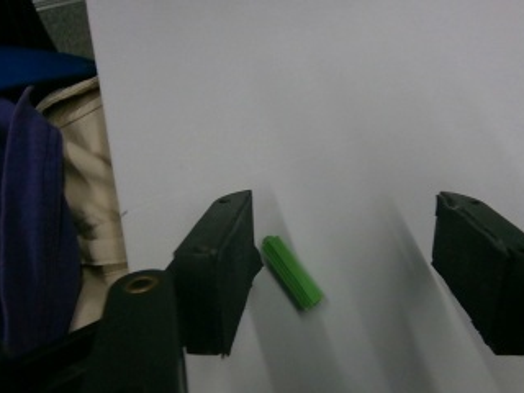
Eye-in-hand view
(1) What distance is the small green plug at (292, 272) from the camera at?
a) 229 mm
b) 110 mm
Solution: b
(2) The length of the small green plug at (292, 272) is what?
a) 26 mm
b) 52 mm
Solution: a
